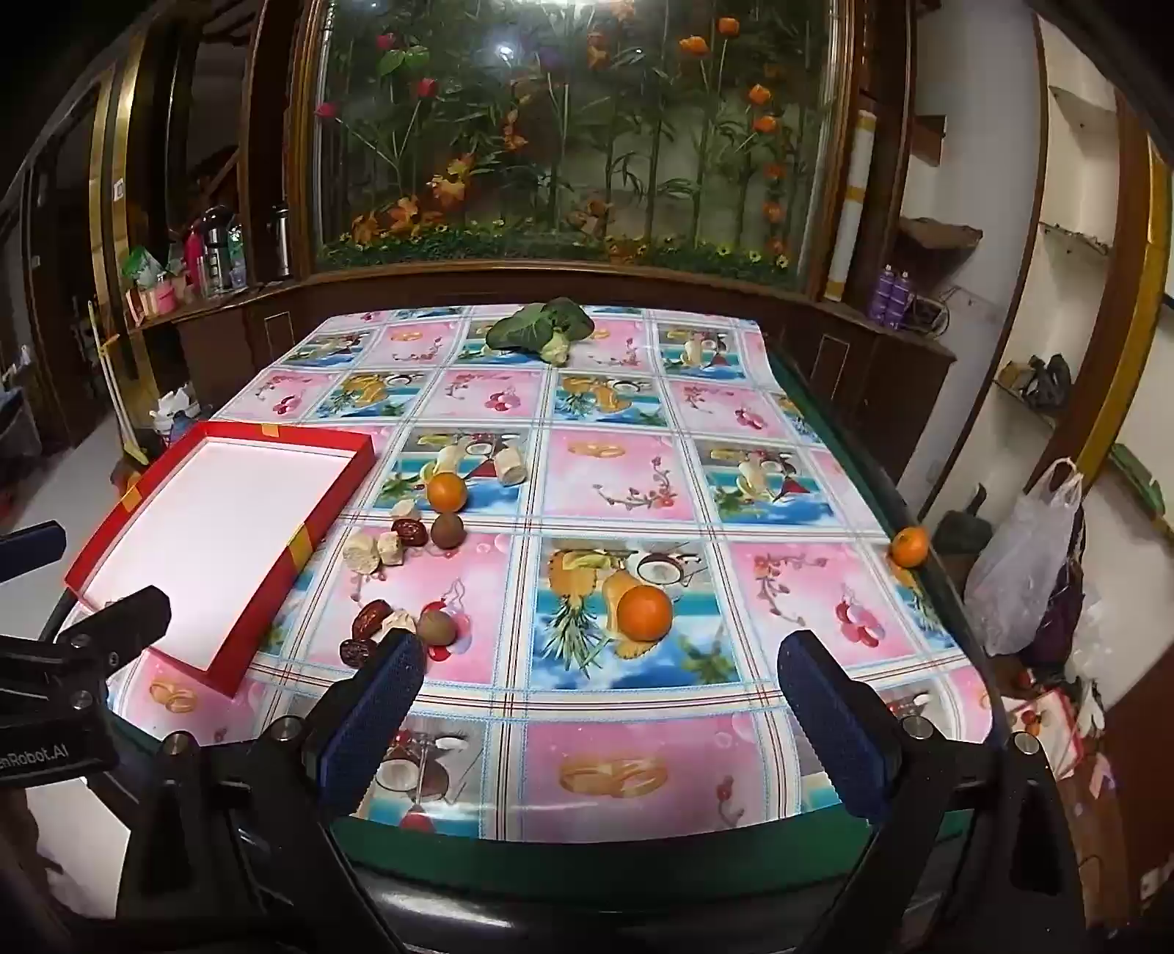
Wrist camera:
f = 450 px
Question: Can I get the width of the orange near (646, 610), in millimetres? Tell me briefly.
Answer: Best guess: 33 mm.

